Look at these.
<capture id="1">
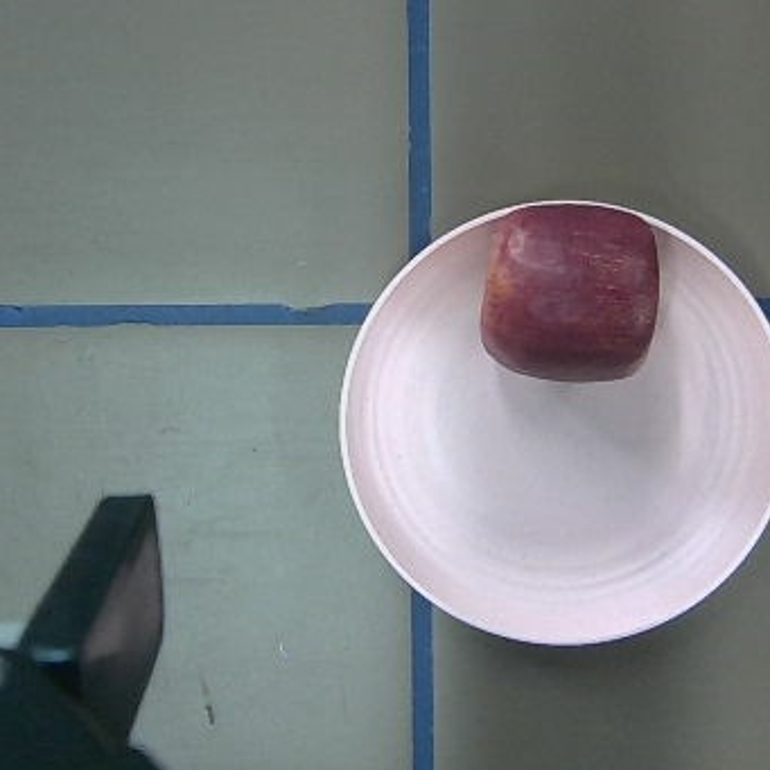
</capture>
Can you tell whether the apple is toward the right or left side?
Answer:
Right
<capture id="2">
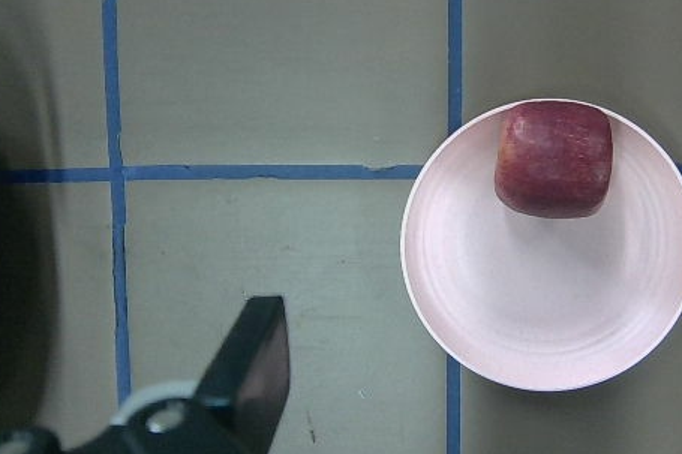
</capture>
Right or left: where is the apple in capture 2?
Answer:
Right
